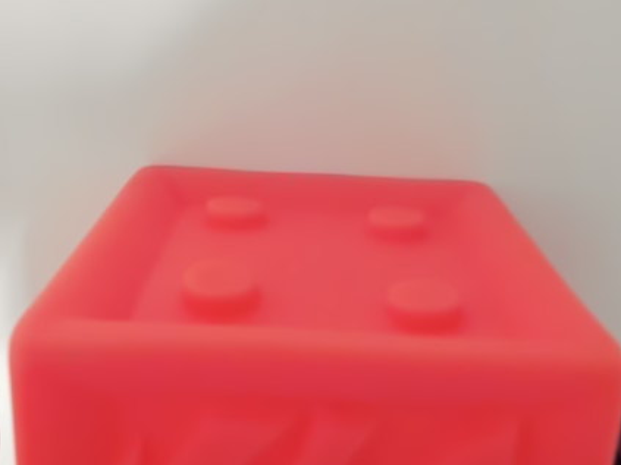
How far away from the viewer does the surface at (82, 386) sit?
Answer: 6.6 centimeters
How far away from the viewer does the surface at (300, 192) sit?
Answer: 10.4 centimeters
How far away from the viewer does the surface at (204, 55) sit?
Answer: 10.2 centimeters
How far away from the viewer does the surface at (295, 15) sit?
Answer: 10.1 centimeters
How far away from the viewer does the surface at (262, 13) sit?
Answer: 10.1 centimeters
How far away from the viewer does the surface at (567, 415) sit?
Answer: 6.8 centimeters
